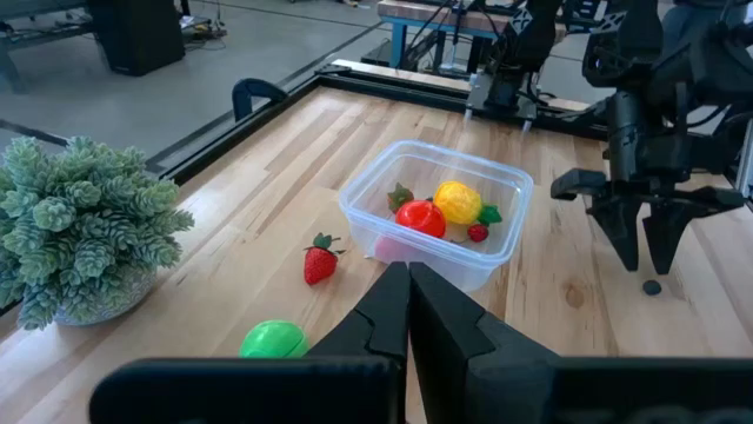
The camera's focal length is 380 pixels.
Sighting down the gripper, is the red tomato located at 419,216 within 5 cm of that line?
no
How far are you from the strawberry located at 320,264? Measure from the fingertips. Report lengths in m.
roughly 0.265 m
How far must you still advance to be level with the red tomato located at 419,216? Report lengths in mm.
roughly 271 mm
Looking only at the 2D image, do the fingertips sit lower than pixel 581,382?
no
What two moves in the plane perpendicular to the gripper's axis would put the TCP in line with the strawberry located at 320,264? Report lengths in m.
left 0.067 m and down 0.113 m
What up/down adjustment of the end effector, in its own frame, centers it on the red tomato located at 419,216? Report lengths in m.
down 0.078 m
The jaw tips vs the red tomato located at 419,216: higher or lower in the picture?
lower
